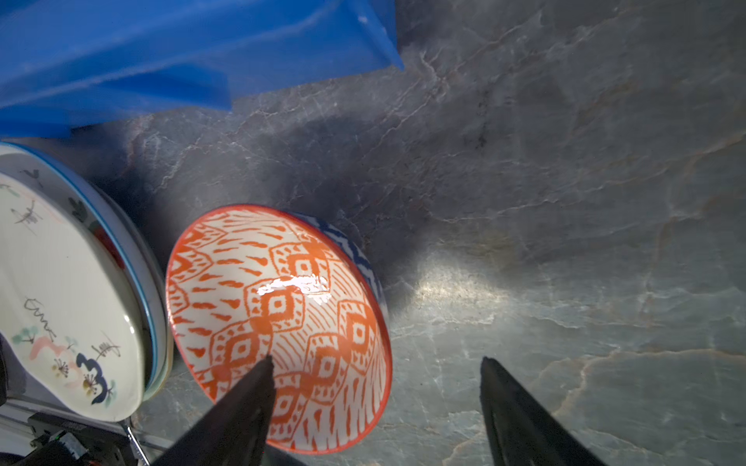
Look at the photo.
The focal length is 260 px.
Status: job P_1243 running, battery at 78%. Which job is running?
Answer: The job running is P_1243.
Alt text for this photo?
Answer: An orange-and-white patterned bowl sits on a grey marbled surface near other dishes and a blue object.
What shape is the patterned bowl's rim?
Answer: Round, seen as an oval
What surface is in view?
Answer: A dark grey, marble-look surface
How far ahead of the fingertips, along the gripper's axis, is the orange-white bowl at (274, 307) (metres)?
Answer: 0.065 metres
